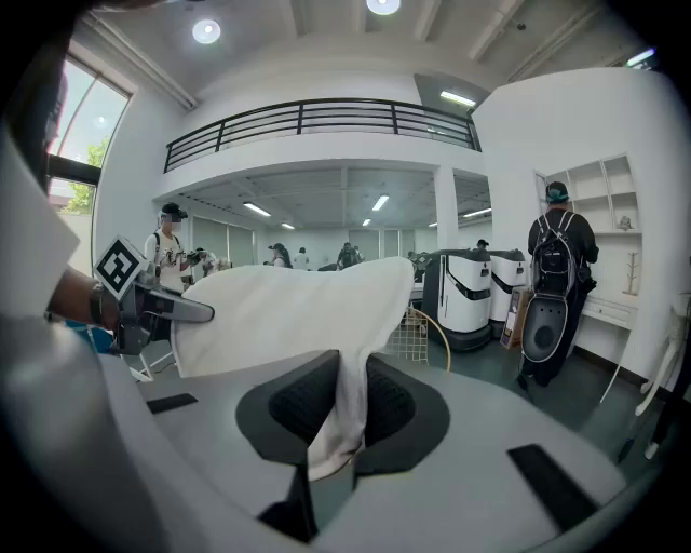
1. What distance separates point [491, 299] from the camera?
approximately 149.8 cm
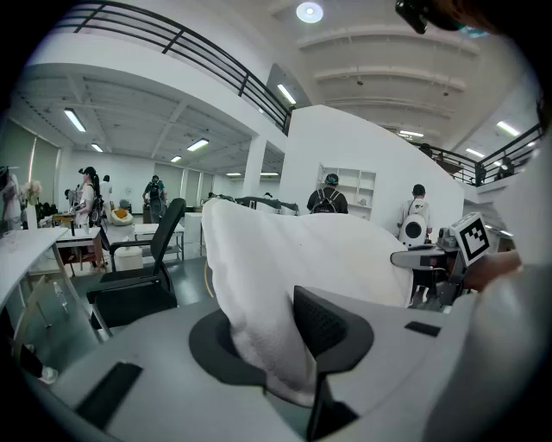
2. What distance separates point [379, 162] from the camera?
approximately 185.4 cm
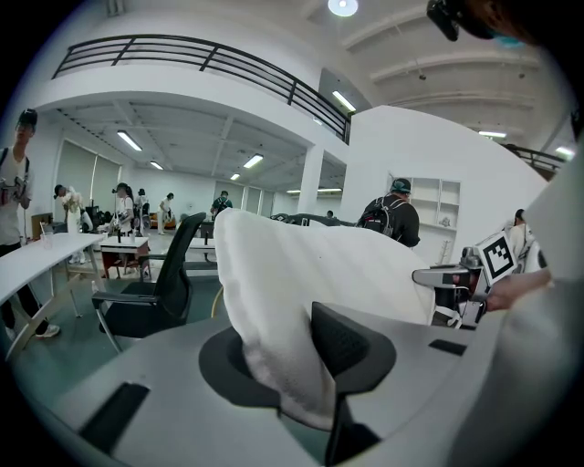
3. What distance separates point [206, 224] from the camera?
approximately 366.3 cm
